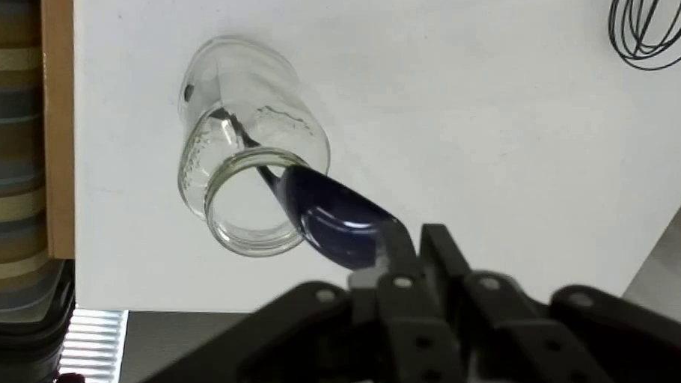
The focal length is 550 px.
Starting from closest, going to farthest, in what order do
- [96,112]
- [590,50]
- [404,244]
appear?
[404,244]
[96,112]
[590,50]

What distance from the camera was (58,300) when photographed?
31.01 inches

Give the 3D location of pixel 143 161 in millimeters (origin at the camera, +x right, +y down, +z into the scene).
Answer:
(-158, -24, 436)

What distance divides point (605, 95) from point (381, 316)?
1.549 ft

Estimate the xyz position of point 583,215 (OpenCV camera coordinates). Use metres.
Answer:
(0.253, 0.025, 0.582)

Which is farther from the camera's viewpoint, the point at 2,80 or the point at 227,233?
the point at 2,80

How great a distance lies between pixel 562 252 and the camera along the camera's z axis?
1.991 feet

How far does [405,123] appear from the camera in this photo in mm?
475

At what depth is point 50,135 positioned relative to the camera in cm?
43.1

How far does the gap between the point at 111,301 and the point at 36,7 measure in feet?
0.85

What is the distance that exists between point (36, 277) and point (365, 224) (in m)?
0.49

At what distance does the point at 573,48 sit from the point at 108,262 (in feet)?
1.45

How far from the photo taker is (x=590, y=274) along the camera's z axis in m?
0.64

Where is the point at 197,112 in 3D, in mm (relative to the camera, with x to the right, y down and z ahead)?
(-86, -47, 328)

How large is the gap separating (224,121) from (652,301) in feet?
2.63

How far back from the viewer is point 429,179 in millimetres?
514

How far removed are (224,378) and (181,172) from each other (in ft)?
0.73

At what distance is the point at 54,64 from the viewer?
0.40 m

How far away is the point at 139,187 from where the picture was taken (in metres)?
0.45

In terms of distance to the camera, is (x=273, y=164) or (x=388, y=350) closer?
(x=388, y=350)

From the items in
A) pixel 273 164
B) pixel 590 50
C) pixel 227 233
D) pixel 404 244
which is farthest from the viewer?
pixel 590 50

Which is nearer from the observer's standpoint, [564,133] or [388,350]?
[388,350]

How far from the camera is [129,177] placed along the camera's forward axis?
0.44 m
